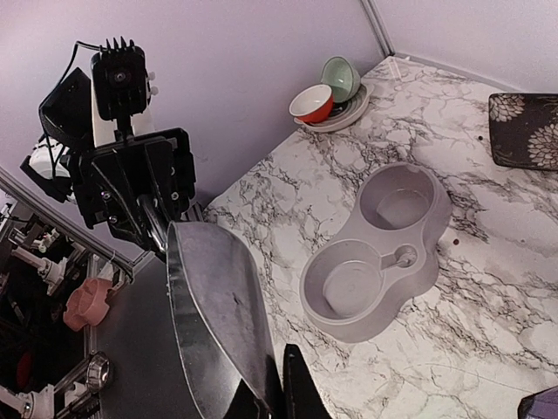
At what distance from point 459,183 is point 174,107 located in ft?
2.04

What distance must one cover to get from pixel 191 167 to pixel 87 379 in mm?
745

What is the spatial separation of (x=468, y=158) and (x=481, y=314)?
27.6cm

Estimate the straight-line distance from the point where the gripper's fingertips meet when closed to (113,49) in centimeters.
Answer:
18.8

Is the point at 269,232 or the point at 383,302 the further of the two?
the point at 269,232

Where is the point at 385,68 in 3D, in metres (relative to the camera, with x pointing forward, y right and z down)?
(0.731, 0.315, -0.383)

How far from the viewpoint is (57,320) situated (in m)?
2.69

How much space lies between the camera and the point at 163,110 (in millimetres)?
655

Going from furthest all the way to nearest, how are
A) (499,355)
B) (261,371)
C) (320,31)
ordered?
(320,31), (499,355), (261,371)

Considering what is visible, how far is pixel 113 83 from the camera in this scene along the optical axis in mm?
166

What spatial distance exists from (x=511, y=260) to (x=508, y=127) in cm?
25.8

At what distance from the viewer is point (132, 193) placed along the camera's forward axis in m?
0.18

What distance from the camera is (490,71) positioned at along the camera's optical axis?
50.5cm

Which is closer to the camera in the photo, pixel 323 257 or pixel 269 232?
pixel 323 257

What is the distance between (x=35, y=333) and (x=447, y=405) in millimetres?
3603

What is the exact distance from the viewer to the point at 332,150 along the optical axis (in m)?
0.66

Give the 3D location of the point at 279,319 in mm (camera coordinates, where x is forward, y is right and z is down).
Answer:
(481, 13, 188)

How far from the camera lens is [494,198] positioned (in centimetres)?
38.4

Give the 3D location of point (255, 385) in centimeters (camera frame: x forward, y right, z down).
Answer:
(6.9, -0.4, 4.6)

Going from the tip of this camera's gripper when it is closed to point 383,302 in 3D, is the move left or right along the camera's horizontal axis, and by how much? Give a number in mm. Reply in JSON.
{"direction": "right", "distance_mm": 144}

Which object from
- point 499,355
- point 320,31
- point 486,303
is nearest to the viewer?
point 499,355

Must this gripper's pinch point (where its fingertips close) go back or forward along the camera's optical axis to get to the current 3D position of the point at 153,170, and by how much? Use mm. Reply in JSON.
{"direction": "forward", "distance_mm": 98}

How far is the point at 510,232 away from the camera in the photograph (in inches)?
13.47

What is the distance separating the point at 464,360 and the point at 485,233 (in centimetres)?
18.6

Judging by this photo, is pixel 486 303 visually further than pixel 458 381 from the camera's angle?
Yes

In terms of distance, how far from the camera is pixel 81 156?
0.19 m

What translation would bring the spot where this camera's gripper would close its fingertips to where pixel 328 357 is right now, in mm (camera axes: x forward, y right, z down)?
(304, 81, 167)
